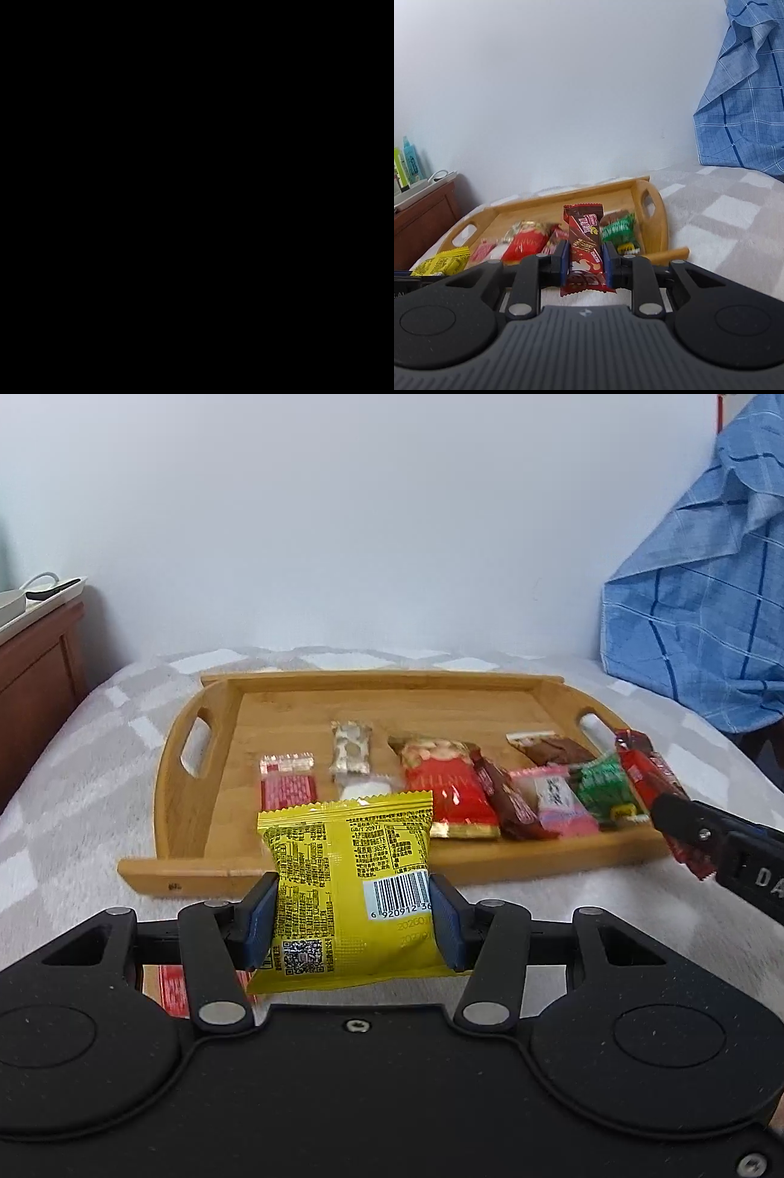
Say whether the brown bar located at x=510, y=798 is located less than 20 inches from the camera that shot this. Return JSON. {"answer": true}
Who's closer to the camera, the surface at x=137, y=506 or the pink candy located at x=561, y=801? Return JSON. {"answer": "pink candy located at x=561, y=801"}
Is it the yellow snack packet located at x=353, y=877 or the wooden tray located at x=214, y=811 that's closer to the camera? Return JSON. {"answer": "yellow snack packet"}
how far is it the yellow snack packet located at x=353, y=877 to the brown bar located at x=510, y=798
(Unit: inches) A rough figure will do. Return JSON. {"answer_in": 6}
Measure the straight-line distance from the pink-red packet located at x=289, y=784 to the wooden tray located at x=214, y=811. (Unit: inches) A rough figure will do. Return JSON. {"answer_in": 2}
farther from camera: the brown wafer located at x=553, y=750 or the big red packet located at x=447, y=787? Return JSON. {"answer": "brown wafer"}
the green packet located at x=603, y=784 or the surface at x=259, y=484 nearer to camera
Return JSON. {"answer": "green packet located at x=603, y=784"}
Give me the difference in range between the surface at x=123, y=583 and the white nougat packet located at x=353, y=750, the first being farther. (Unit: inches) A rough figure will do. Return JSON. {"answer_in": 8}
